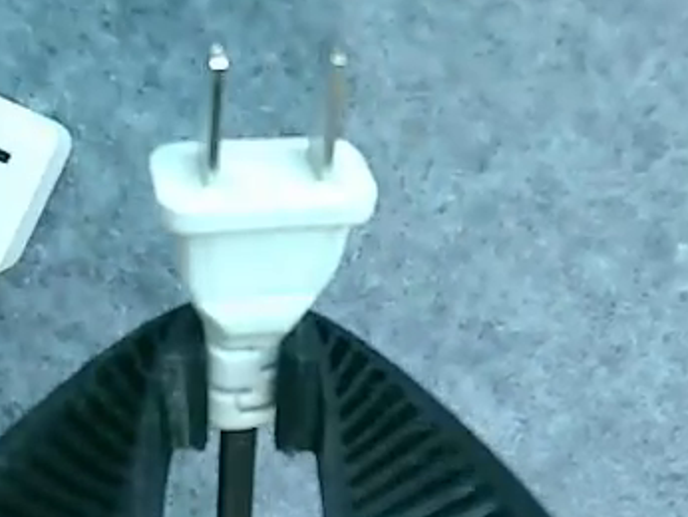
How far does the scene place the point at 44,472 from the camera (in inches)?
3.74

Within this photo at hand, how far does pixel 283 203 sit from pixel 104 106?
7.3cm

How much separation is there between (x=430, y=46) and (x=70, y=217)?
7.5 cm

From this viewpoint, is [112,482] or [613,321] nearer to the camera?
[112,482]

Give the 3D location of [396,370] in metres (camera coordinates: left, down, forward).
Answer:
(-0.007, 0.014, 0.115)

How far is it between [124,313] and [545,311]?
83 millimetres

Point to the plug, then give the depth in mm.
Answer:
[255,203], 104 mm

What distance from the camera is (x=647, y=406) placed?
0.629 feet

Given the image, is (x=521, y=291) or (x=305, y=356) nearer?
(x=305, y=356)

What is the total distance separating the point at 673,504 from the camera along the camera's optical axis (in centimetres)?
20.0

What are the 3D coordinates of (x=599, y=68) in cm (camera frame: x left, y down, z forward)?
(-4.8, -3.6, 16.7)

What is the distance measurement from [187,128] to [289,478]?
0.249ft

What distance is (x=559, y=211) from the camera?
6.92 inches

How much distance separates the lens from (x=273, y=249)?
0.358 ft

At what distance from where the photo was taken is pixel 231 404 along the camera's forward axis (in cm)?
12.4

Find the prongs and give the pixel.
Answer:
[335,104]

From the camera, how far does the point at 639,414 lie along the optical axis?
0.192 metres

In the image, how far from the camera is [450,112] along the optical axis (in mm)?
167

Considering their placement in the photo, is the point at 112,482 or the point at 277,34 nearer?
the point at 112,482
